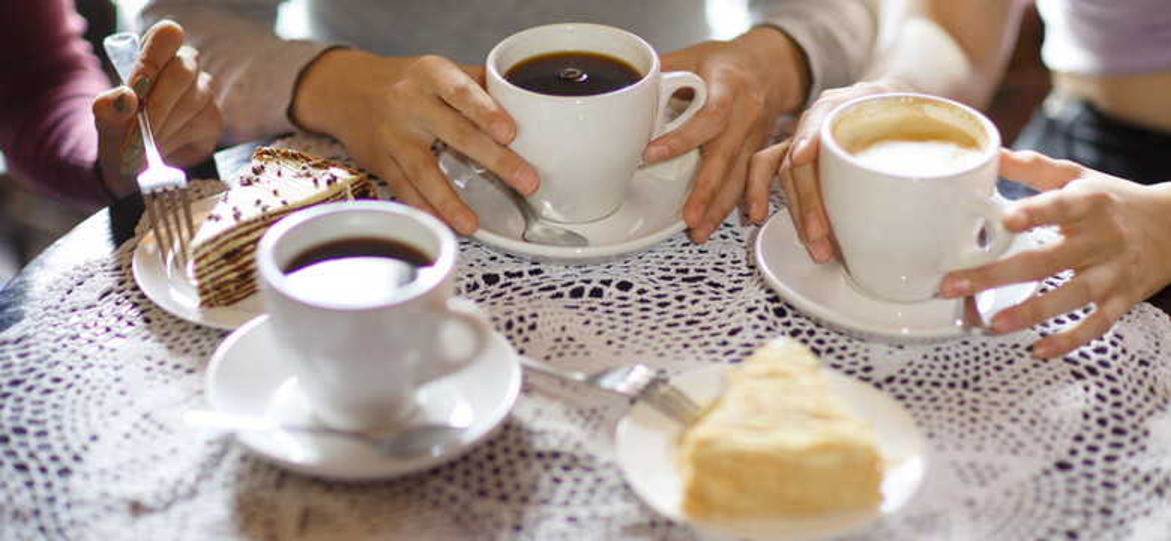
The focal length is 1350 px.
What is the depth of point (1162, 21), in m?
1.09
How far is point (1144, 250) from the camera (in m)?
0.77
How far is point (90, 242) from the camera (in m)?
0.84
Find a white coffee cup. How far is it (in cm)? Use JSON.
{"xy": [367, 308], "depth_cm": 59.2}
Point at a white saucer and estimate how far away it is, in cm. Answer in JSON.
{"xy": [340, 457], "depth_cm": 62.6}
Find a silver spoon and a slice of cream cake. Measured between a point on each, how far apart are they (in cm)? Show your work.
Silver spoon: pixel (382, 442), depth ≈ 63.3 cm
Slice of cream cake: pixel (778, 444), depth ≈ 59.4 cm
Difference in the image plane ≈ 18.1 cm
Depth difference = 63.3 - 59.4 = 3.9 cm
Distance = √(difference in the image plane² + depth difference²) = √(18.1² + 3.9²) = 18.5 cm
